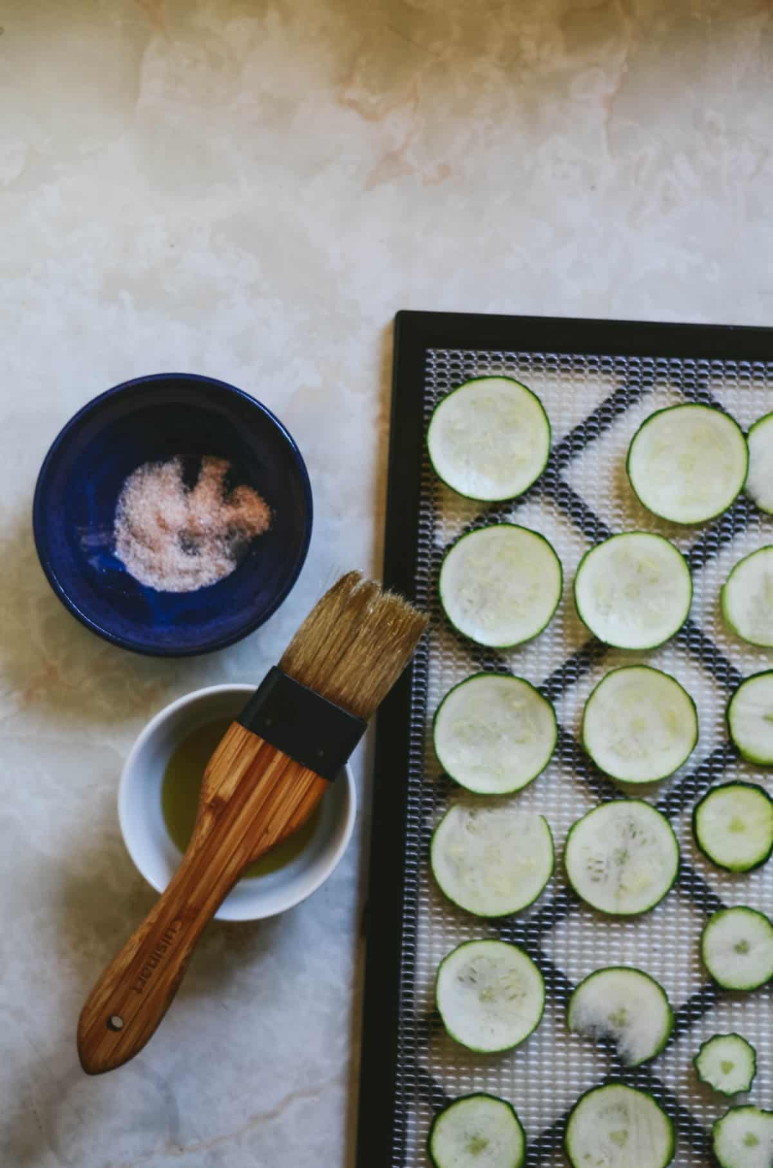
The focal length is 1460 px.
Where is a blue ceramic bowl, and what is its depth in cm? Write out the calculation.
Location: (100, 483)
Endpoints: (131, 648), (203, 378)
Size in the image = sqrt((203 - 131)^2 + (648 - 378)^2) = 279 px
Actual size ≈ 10.9 cm
Depth = focal length * actual size / size in the image = 1460 * 10.9 / 279 = 57.0 cm
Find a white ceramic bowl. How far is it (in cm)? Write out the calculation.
Location: (169, 856)
Endpoints: (132, 746), (319, 884)
Size in the image = sqrt((319 - 132)^2 + (884 - 746)^2) = 232 px
Actual size ≈ 8.7 cm
Depth = focal length * actual size / size in the image = 1460 * 8.7 / 232 = 54.7 cm
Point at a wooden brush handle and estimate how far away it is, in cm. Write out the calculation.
Location: (198, 890)
Endpoints: (85, 1069), (281, 753)
Size in the image = sqrt((281 - 85)^2 + (1069 - 753)^2) = 372 px
Actual size ≈ 13.4 cm
Depth = focal length * actual size / size in the image = 1460 * 13.4 / 372 = 52.6 cm
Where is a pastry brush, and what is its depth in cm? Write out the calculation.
Location: (257, 797)
Endpoints: (85, 1070), (386, 593)
Size in the image = sqrt((386 - 85)^2 + (1070 - 593)^2) = 564 px
Actual size ≈ 20.3 cm
Depth = focal length * actual size / size in the image = 1460 * 20.3 / 564 = 52.5 cm
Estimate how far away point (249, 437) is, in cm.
56.9
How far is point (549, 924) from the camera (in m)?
0.570
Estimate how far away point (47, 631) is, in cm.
58.9
